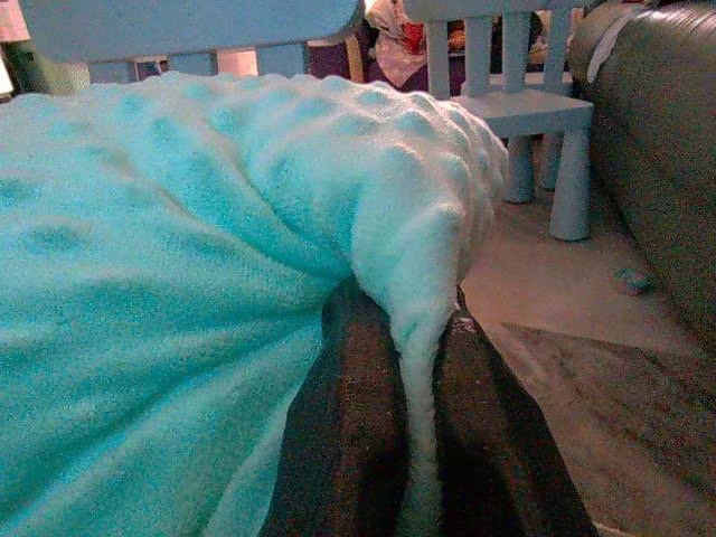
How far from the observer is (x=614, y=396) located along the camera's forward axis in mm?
637

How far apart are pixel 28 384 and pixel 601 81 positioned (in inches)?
45.44

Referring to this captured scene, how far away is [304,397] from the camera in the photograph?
0.069m

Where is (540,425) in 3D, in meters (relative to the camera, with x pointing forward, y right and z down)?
(0.066, 0.026, 0.023)

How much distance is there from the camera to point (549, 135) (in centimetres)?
121.0

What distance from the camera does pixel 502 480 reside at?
58 millimetres

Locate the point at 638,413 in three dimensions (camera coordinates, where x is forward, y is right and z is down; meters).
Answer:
(0.608, 0.368, 0.197)

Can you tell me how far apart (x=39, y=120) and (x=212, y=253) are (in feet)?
0.282

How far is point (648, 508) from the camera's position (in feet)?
1.640

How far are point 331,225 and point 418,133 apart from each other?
0.104 ft

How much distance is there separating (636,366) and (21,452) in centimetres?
77.6

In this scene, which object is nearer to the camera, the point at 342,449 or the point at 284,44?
the point at 342,449

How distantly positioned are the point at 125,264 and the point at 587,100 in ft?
3.997

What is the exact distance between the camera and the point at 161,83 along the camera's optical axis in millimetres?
149

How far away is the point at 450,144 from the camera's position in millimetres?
112

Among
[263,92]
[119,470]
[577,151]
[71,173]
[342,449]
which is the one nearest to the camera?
[342,449]

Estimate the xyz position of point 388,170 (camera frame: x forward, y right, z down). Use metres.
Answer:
(0.083, 0.005, -0.017)

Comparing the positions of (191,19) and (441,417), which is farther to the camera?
(191,19)

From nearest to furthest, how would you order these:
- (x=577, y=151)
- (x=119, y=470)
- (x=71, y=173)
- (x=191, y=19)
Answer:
(x=119, y=470), (x=71, y=173), (x=191, y=19), (x=577, y=151)

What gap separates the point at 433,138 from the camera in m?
0.108

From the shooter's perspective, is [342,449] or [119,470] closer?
[342,449]

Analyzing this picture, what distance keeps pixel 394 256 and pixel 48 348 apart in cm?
6.4

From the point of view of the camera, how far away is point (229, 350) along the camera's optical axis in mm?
94
